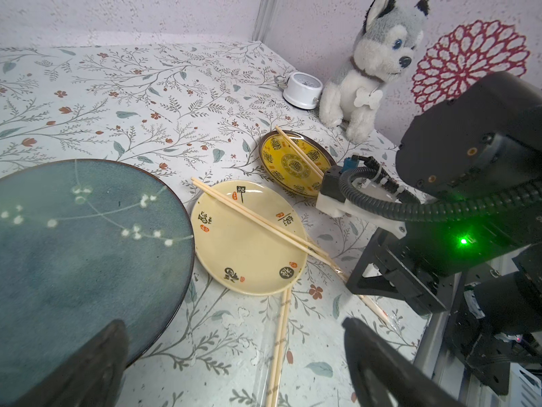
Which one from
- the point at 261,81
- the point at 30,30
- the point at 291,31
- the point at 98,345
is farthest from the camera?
the point at 291,31

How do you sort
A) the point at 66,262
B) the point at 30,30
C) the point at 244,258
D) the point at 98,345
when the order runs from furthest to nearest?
1. the point at 30,30
2. the point at 244,258
3. the point at 66,262
4. the point at 98,345

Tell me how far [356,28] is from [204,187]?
1.932ft

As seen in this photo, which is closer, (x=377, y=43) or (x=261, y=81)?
(x=377, y=43)

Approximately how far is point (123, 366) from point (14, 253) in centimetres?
19.4

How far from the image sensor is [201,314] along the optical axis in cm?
21.7

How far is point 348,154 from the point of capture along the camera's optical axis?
1.636ft

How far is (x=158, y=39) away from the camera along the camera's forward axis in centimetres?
52.5

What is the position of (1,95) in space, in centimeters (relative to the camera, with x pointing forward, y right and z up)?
(27.1, -37.9, 14.3)

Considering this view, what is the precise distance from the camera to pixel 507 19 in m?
0.464

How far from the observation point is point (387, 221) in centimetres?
22.8

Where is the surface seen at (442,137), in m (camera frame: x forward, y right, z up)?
(0.168, 0.113, 0.041)

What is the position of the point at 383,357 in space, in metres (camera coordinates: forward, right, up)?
(0.076, 0.034, -0.045)

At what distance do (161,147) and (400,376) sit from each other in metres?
0.346

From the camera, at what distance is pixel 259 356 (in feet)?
0.711

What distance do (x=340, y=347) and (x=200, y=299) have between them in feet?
0.509

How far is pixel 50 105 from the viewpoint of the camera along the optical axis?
29.2 centimetres

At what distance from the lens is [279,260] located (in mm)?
278

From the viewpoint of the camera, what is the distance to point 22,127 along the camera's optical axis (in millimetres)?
256

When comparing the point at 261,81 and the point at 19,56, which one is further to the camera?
the point at 261,81

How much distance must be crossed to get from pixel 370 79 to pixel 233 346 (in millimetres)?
496

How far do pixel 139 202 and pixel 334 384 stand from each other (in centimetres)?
26.7

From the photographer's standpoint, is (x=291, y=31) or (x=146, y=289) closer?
(x=146, y=289)
